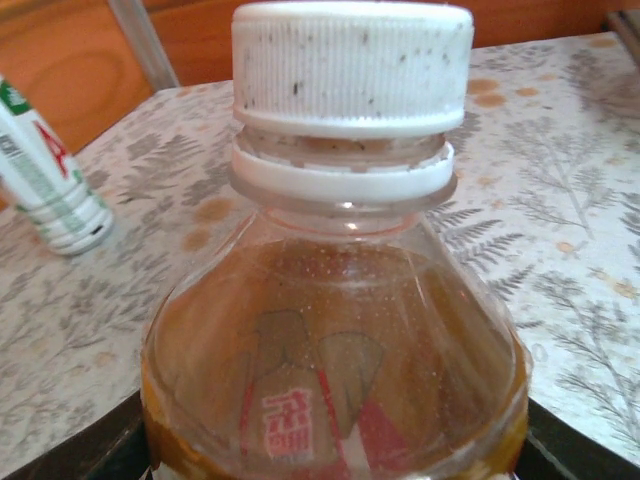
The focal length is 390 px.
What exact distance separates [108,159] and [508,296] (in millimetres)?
523

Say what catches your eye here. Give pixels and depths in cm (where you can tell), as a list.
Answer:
- white bottle (45, 180): 32.5 cm
- amber bottle (335, 341)

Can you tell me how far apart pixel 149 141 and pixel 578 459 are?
0.588 m

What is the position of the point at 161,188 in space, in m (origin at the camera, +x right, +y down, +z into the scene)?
(-0.176, -0.056, 0.432)

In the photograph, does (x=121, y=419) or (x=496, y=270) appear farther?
(x=496, y=270)

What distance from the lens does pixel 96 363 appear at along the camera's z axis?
26.5 centimetres

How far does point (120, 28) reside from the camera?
27.17 inches

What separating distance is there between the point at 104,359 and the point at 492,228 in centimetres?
28.5

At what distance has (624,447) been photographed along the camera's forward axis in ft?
0.538

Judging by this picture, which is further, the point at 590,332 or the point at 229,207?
the point at 229,207

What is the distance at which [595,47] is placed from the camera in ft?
1.463

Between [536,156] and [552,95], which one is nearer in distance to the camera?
[536,156]

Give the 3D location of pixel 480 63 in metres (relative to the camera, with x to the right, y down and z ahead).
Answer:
(0.201, -0.221, 0.487)

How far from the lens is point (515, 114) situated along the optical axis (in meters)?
0.379

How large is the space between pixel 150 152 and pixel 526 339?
48.6 cm

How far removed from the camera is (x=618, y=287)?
21.9 cm

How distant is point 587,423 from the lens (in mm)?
173

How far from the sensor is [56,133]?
59.6 centimetres
